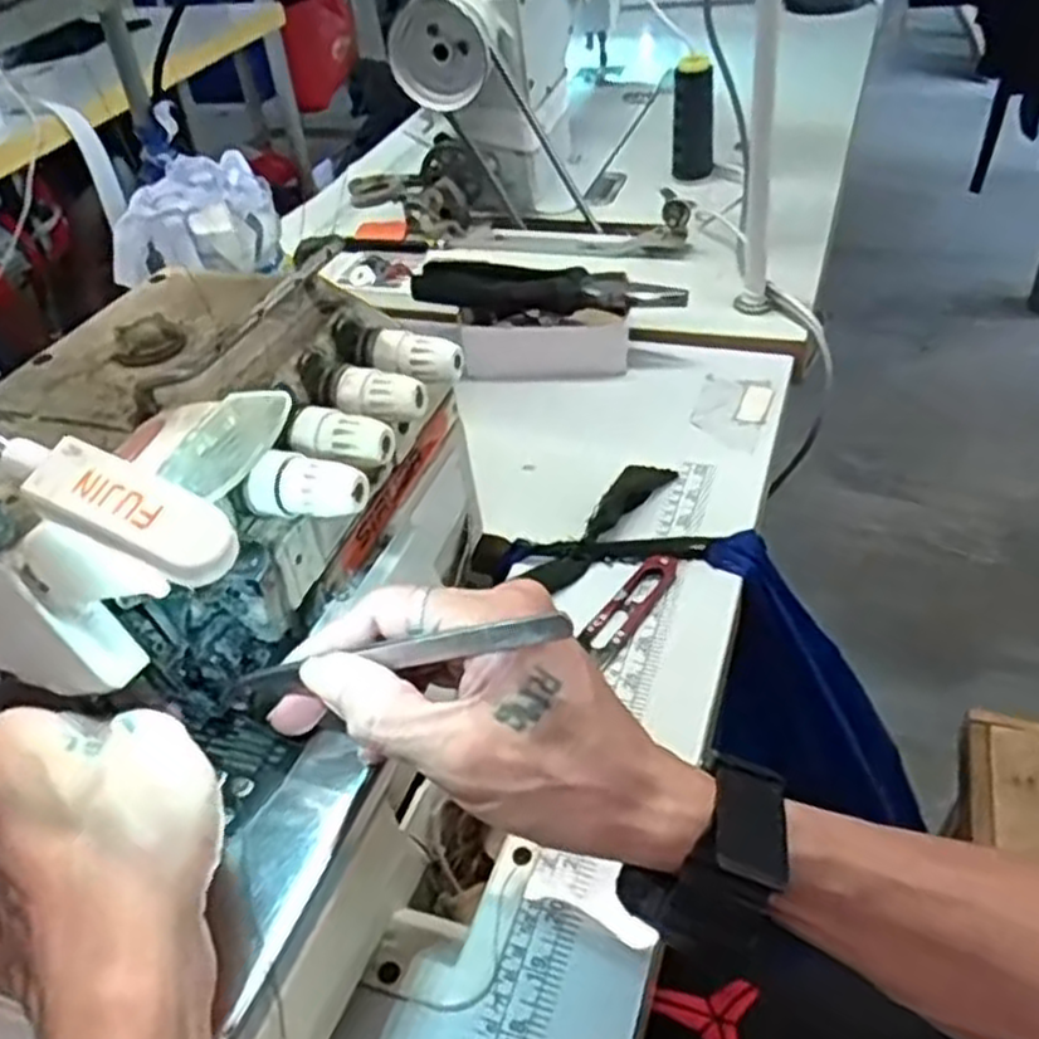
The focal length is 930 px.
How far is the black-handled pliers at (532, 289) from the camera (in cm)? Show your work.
Opposite edges: (410, 284), (687, 303)
True size across the view ≈ 20.9 cm
Size in pixels = √((687 - 410)² + (303 - 284)²) = 278 px
Depth = focal length × true size / size in pixels = 930 × 20.9 / 278 = 69.9 cm
